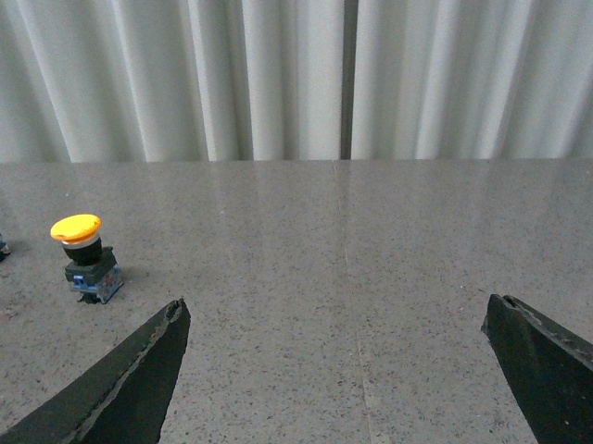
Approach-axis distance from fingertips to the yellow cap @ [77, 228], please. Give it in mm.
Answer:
190 mm
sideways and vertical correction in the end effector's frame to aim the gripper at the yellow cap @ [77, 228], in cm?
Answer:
left: 19.4 cm / down: 8.7 cm
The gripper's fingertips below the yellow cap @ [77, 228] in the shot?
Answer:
yes
